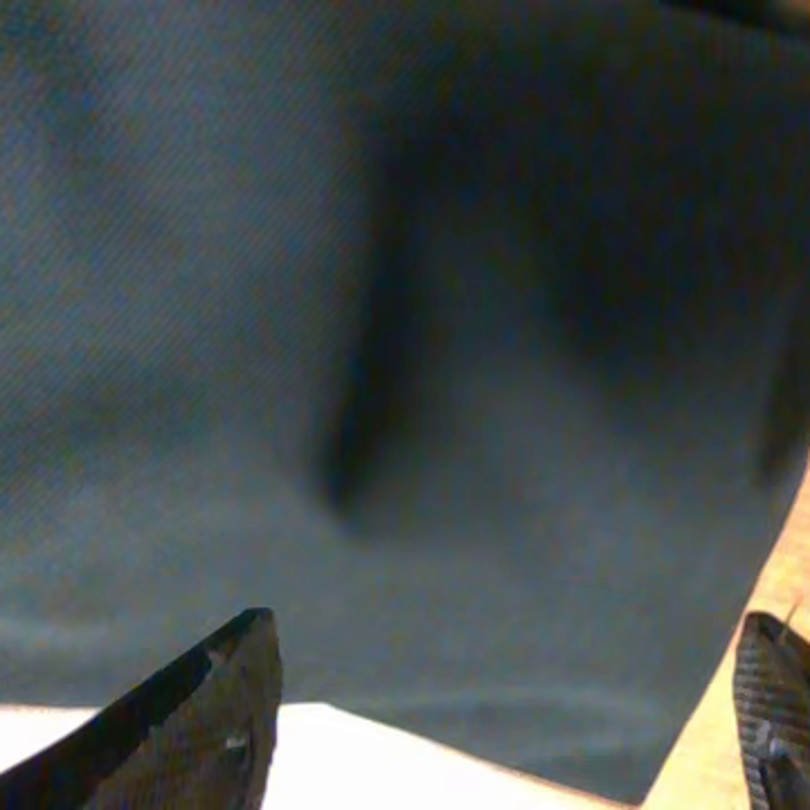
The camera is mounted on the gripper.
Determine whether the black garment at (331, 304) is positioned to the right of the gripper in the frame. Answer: no
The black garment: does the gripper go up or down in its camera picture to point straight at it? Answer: up
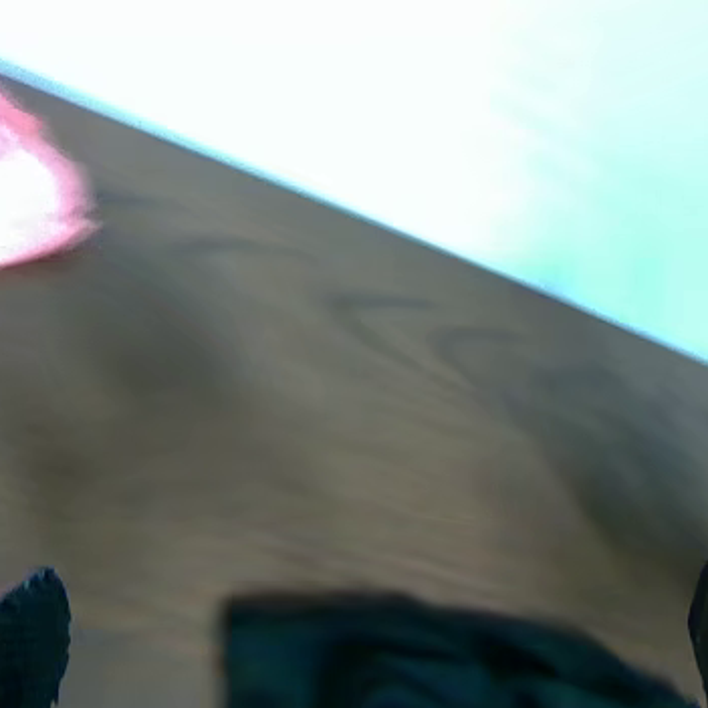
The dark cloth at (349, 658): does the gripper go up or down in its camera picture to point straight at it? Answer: down
